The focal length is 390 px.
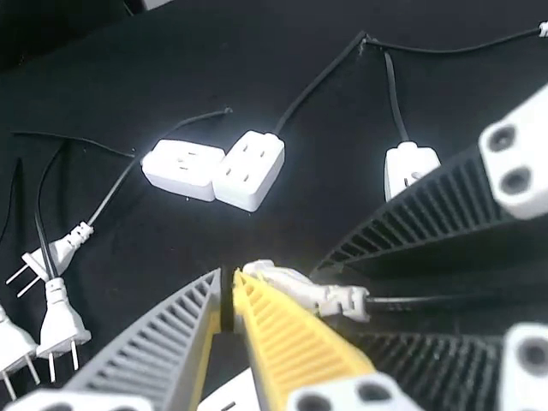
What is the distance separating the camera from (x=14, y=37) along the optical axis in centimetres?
35.4

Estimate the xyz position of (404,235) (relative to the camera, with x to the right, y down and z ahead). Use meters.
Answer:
(0.037, 0.009, 0.102)

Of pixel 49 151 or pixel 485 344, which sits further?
pixel 49 151

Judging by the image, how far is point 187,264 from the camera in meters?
0.215

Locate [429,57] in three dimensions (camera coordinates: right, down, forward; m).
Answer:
(0.115, -0.099, 0.273)

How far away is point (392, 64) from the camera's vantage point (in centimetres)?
27.2

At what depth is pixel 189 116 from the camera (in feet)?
0.895

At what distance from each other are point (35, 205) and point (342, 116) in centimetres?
20.5

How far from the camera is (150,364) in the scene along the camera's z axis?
81 mm

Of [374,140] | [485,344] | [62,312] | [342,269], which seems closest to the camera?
[485,344]

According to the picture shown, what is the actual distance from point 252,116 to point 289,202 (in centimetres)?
7.3

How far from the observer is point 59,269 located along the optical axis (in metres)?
0.218

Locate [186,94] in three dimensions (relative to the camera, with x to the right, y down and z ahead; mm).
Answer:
(-57, -76, 284)

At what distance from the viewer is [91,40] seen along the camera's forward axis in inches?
13.20

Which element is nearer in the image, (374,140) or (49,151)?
(374,140)

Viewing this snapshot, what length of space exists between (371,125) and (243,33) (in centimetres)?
13.5

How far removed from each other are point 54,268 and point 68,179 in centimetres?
6.8

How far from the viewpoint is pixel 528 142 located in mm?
79

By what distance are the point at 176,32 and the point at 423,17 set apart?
0.195 metres

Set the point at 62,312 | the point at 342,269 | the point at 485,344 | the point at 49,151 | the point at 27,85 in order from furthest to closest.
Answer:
the point at 27,85, the point at 49,151, the point at 62,312, the point at 342,269, the point at 485,344

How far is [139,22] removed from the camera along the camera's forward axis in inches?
13.36

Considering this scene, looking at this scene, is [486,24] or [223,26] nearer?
[486,24]

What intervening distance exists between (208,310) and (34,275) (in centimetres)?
16.8
